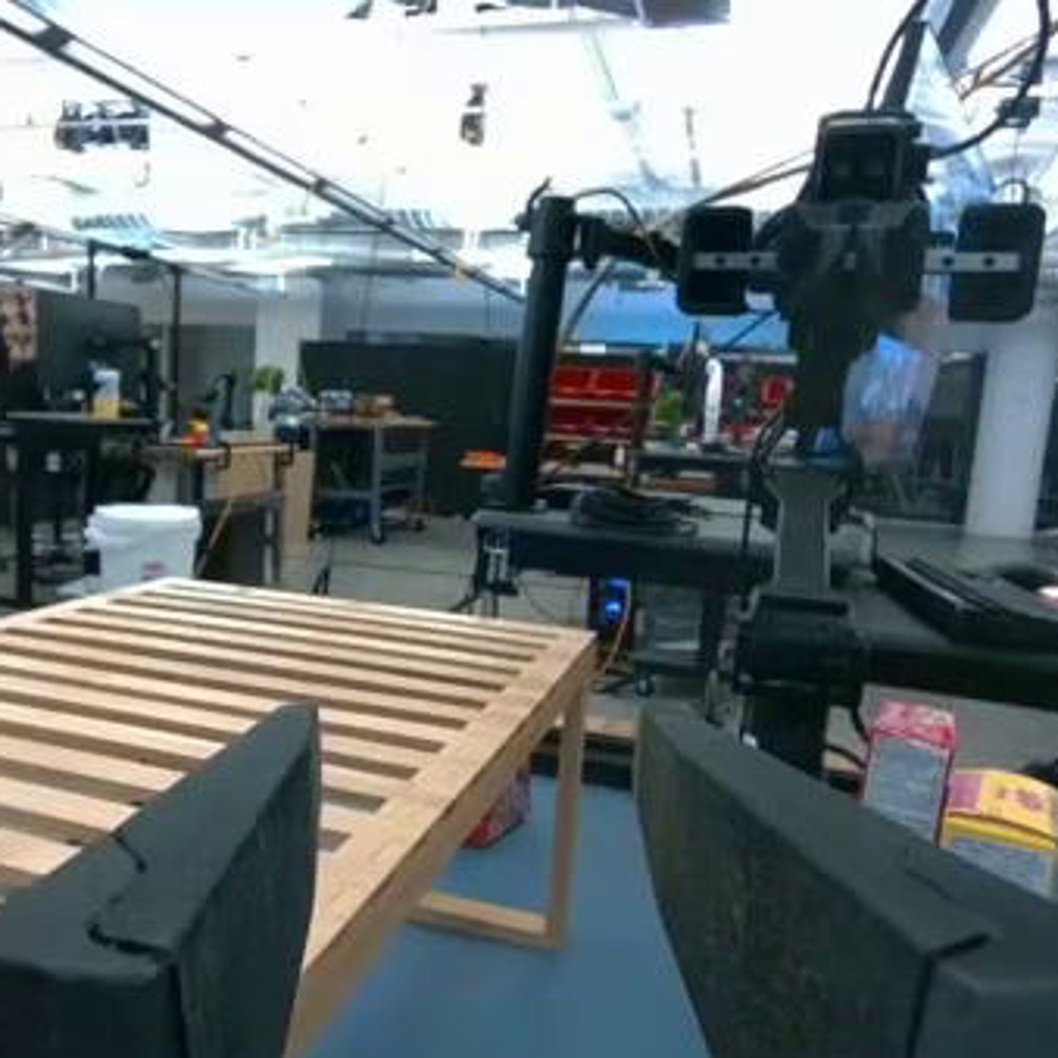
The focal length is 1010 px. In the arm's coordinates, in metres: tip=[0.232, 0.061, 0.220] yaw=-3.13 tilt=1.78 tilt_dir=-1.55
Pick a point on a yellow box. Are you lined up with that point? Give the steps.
Yellow box: pixel (1000, 816)
Going straight down, the gripper lands: below the image
Offset right in the image ≈ 0.243 m
Offset up in the image ≈ 0.285 m
Image right, in the arm's axes = (cos(yaw), sin(yaw)) = (cos(-3.13), sin(-3.13)) = (-1.000, -0.012)
Image up, in the arm's axes = (-sin(yaw), cos(yaw)) = (0.012, -1.000)
Move = offset right · image right + offset up · image up = 0.243 · (-1.000, -0.012) + 0.285 · (0.012, -1.000) = (-0.240, -0.288) m
Target = tip + move = (0.232, 0.061) + (-0.240, -0.288) = (-0.008, -0.227) m
Length of the move = √((-0.240)² + (-0.288)²) = 0.375 m
Lined up (within 0.02 m)? 0.375 ≥ 0.02, so no
